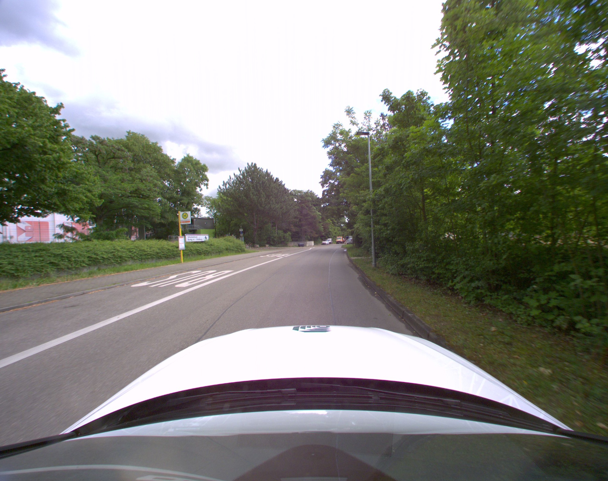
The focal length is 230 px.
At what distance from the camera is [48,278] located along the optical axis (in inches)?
338

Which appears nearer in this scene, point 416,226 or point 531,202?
point 531,202

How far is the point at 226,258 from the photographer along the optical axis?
58.4 feet

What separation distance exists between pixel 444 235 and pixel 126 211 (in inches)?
1360

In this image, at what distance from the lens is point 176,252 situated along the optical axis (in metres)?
16.0

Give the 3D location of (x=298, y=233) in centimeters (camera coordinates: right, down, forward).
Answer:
(-249, -140, 5936)

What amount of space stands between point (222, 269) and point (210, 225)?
6224 cm

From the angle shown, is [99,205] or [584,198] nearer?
[584,198]

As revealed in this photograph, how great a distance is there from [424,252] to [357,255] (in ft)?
35.1

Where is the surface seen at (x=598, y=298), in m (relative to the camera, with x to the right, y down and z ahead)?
(3.80, 0.77, 2.98)

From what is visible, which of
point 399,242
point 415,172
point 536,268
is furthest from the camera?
point 399,242

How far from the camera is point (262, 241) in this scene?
4171cm

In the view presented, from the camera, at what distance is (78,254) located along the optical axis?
10.2 metres

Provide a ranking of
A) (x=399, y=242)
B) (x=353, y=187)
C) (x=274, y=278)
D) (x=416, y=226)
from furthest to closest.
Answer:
(x=353, y=187)
(x=274, y=278)
(x=399, y=242)
(x=416, y=226)

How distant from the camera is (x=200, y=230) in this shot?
62611 mm

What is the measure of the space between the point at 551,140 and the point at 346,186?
9117 mm

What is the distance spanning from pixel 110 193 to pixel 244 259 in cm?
1515

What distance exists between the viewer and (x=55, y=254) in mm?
9464

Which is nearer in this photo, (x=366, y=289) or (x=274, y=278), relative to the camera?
(x=366, y=289)

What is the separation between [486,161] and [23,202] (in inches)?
584

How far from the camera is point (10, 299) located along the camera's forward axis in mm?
5697

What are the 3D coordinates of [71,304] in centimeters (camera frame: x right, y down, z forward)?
(-583, 158, 561)

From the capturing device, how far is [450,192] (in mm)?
5307
